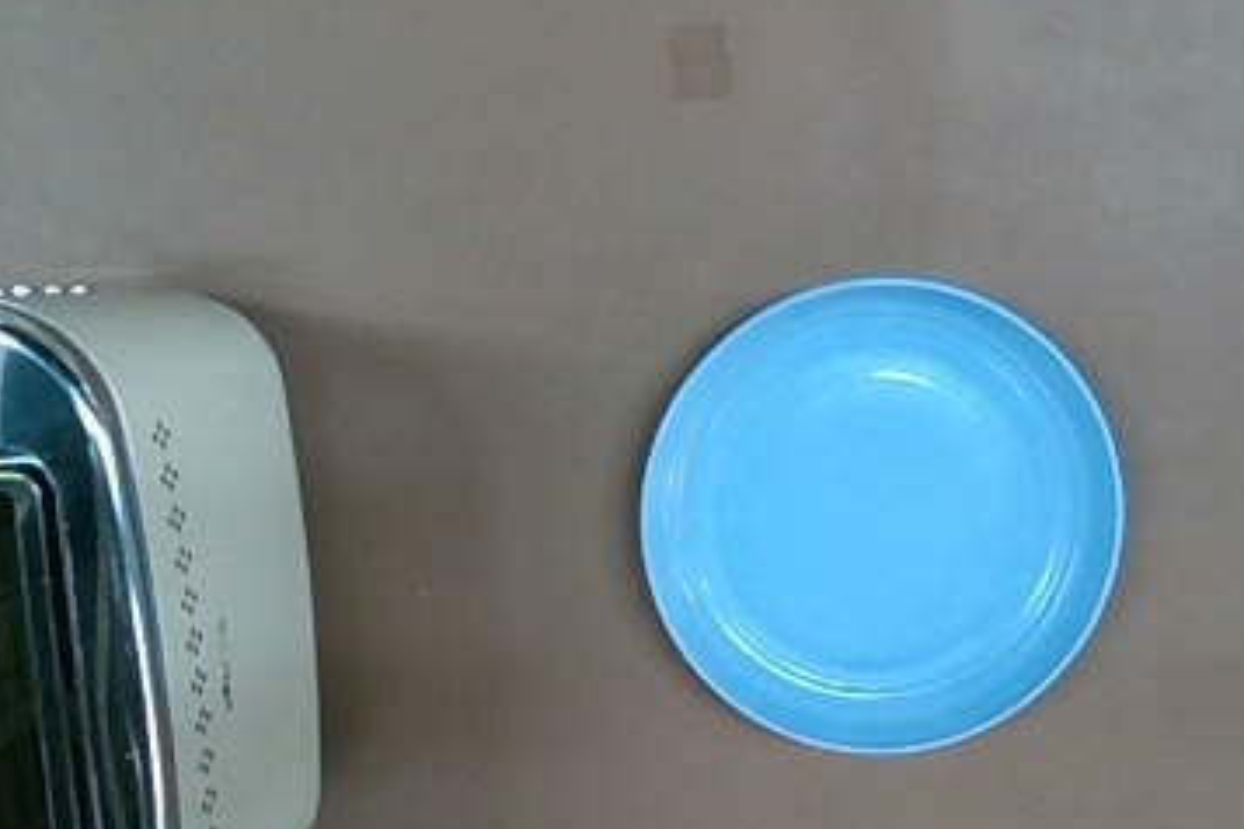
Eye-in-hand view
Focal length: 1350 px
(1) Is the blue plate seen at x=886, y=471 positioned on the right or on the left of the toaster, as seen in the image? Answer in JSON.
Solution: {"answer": "right"}
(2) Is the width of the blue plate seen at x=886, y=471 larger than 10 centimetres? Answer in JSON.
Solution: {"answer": true}
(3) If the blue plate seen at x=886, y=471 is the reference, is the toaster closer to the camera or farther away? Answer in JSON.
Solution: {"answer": "closer"}
